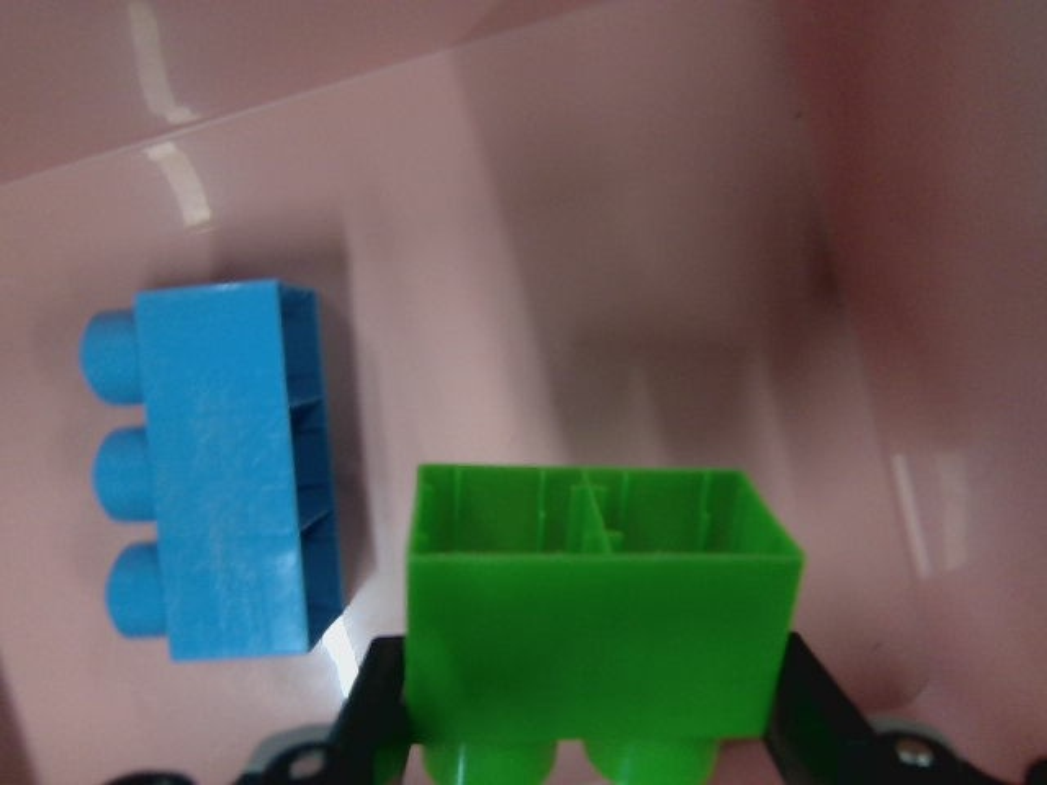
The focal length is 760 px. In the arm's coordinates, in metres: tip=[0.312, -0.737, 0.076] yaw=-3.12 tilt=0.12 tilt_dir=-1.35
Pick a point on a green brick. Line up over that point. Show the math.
Green brick: at (597, 614)
Where the gripper would land: (583, 668)
Error right in the picture ≈ 0.001 m
Error up in the picture ≈ 0.021 m
Picture right, in the arm's axes = (cos(yaw), sin(yaw)) = (cos(-3.12), sin(-3.12)) = (-1.000, -0.022)
Picture up, in the arm's axes = (-sin(yaw), cos(yaw)) = (0.022, -1.000)
Move = error right × picture right + error up × picture up = 0.001 × (-1.000, -0.022) + 0.021 × (0.022, -1.000) = (-0.001, -0.021) m
New position = tip + move = (0.312, -0.737) + (-0.001, -0.021) = (0.311, -0.758) m
Length of the move = √((-0.001)² + (-0.021)²) = 0.021 m
Already lined up (within 0.02 m)? 0.021 ≥ 0.02, so no
